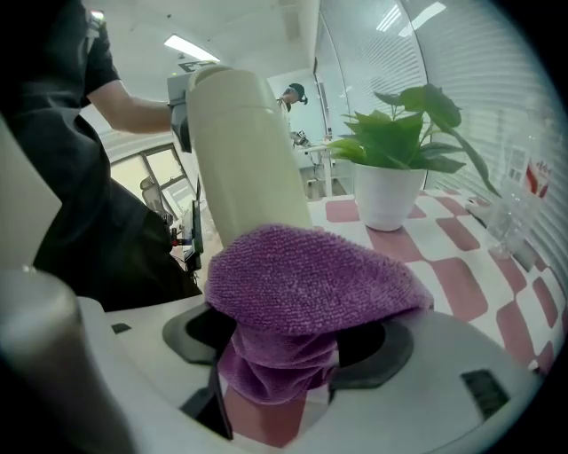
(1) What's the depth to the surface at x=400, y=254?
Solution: 13.8 cm
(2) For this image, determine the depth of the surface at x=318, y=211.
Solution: 26.7 cm
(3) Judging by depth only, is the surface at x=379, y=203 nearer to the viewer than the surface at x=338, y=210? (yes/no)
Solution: Yes
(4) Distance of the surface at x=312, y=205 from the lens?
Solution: 29.3 cm
